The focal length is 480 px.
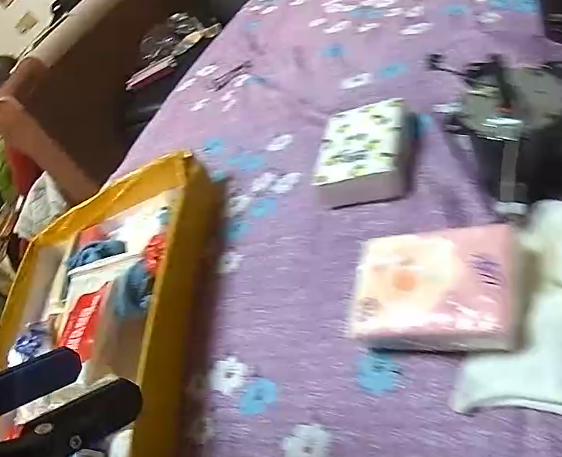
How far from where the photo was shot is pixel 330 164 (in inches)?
12.07

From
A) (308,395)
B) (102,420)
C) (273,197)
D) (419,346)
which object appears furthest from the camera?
(273,197)

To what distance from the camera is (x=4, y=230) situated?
87.22 inches

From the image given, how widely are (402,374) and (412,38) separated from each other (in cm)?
32.1

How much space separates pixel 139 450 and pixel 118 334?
110mm

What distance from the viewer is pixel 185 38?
1.666 meters

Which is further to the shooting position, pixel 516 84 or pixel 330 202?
pixel 330 202

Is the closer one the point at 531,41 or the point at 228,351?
the point at 228,351

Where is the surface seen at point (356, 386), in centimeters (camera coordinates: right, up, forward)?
(3.6, -7.7, 22.5)

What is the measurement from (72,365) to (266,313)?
12.0cm

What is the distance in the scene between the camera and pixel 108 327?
1.050ft

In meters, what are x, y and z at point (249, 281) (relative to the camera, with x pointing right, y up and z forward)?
(-0.021, -0.034, 0.316)

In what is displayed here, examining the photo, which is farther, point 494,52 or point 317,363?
point 494,52

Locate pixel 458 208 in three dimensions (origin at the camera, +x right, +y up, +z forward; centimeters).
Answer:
(9.7, 1.3, 25.6)

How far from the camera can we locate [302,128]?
0.398 metres

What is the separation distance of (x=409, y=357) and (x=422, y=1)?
0.401 metres

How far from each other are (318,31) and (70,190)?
4.049 feet

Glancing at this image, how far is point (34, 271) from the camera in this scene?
0.468 m

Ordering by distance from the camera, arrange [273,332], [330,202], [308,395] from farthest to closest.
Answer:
[330,202]
[273,332]
[308,395]

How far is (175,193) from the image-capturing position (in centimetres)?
41.6

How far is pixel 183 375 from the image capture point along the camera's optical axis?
11.57 inches

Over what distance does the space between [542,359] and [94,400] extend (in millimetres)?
184

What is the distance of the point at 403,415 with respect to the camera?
201 mm
